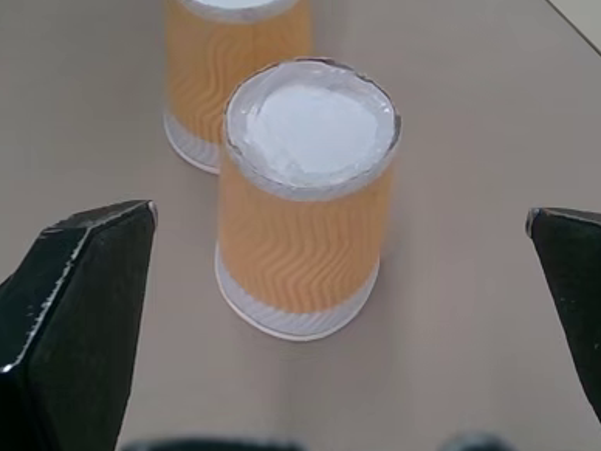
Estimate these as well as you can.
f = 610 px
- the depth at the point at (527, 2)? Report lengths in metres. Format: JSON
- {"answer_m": 0.360}
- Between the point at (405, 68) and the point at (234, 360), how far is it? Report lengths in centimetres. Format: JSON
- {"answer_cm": 17.9}
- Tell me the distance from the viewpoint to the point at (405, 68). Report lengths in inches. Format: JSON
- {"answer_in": 12.6}
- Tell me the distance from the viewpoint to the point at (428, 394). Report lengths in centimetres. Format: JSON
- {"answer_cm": 22.8}
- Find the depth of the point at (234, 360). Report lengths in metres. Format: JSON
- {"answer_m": 0.228}
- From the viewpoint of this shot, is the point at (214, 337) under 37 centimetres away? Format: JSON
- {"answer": true}
